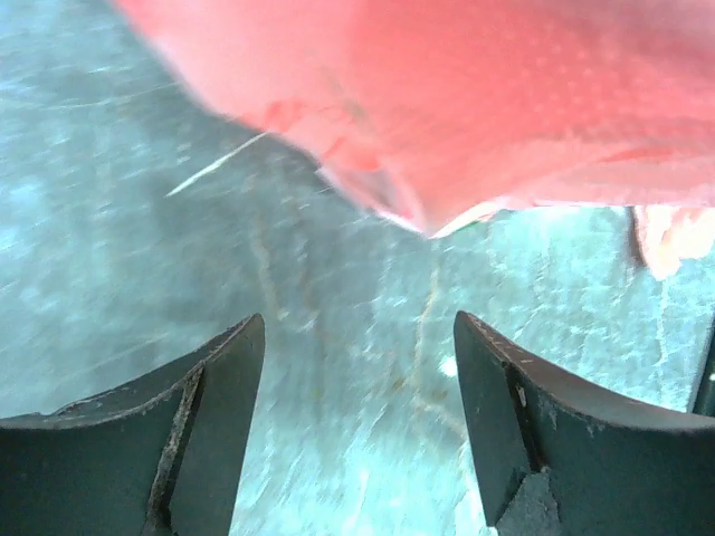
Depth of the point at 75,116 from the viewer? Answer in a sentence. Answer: That's 0.223 m.
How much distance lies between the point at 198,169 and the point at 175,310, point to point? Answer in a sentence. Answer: That's roughly 0.077 m.
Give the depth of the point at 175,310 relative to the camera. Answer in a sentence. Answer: It's 0.233 m away.
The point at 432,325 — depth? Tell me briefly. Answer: About 0.251 m from the camera.
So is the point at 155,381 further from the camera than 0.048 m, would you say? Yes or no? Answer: Yes
